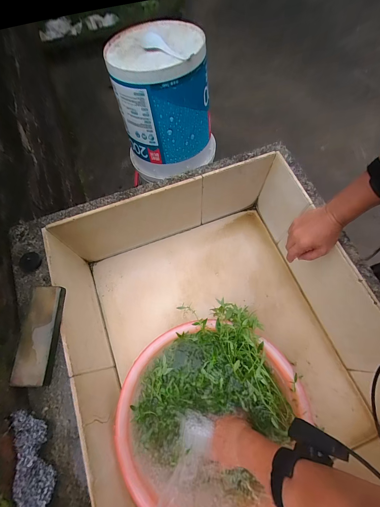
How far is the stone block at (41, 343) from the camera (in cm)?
38.8
